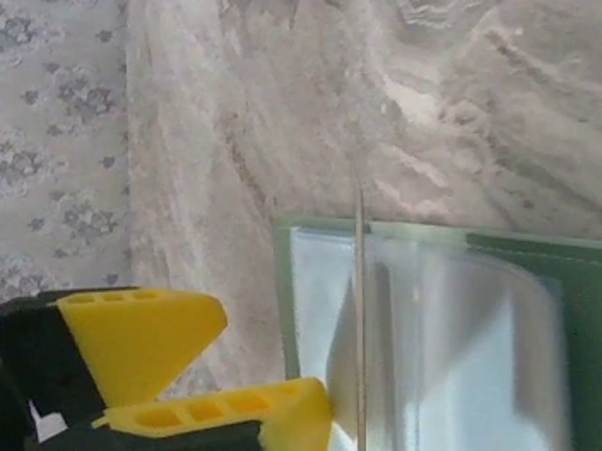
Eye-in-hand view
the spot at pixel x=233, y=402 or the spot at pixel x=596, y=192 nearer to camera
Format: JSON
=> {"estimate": "spot at pixel x=596, y=192"}
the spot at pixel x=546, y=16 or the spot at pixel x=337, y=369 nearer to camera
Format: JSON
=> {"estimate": "spot at pixel x=546, y=16"}
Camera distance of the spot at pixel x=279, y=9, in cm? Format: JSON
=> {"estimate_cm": 24.0}
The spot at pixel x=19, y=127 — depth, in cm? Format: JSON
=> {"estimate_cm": 62.1}
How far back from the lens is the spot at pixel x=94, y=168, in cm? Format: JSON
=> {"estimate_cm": 65.1}
